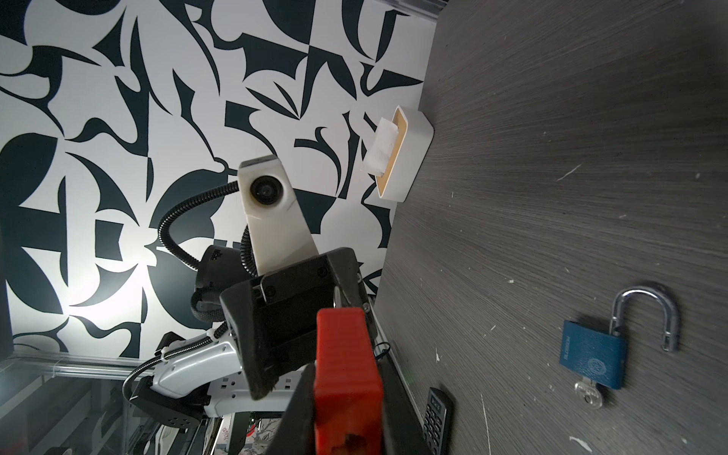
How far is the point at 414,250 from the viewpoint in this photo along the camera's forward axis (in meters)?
0.532

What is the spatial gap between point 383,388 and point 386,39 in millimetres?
767

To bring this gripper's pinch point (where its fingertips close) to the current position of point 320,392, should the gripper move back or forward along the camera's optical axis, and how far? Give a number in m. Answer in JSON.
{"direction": "back", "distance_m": 0.023}

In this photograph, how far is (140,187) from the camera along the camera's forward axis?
0.627m

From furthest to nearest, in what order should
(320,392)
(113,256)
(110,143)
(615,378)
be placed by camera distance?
(113,256), (110,143), (615,378), (320,392)

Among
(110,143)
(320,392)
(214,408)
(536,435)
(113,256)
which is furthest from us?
(113,256)

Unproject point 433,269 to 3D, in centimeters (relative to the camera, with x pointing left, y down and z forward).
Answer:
(-15.1, 6.4, 44.7)

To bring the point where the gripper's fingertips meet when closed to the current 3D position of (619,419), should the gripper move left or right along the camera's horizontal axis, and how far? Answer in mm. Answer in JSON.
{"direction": "right", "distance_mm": 194}

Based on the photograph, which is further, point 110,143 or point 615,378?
point 110,143

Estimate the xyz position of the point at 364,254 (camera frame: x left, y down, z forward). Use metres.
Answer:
(-0.050, 0.068, 0.767)

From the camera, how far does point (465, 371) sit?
1.089ft

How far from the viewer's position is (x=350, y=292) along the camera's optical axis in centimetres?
14.6

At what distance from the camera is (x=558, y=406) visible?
0.219 m

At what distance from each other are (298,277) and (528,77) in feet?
1.141

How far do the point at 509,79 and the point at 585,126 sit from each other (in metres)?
0.143

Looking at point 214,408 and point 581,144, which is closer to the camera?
point 581,144

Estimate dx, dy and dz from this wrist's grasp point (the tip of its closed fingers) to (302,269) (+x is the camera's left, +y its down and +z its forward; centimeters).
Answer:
(3.2, -2.4, 9.1)

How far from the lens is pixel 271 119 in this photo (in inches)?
25.42

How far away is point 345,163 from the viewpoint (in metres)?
0.701

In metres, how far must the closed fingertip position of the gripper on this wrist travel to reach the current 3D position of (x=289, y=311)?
0.106

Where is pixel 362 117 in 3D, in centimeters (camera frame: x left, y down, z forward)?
(-3.9, -28.3, 68.2)

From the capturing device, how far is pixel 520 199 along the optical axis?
291 mm

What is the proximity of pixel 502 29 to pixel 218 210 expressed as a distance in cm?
67.4

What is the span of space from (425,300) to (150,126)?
715 millimetres

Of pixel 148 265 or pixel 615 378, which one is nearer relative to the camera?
pixel 615 378

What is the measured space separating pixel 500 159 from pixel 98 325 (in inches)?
38.96

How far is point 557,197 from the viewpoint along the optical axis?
0.249 m
